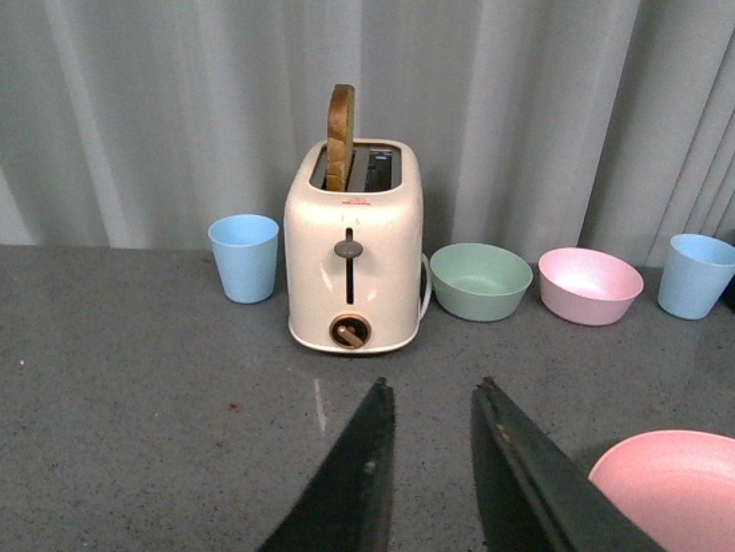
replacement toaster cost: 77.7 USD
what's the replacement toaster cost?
The replacement toaster costs 77.7 USD.
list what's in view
A cream toaster with a brown bread-like slice in it, two light blue cups, a green bowl, a pink bowl, a pink dish, a grey curtain and the gripper fingers on a dark table.
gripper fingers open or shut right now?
The gripper fingers are open, with a gap between them.
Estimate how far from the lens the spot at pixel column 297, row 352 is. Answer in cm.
55.7
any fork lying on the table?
No, no fork.
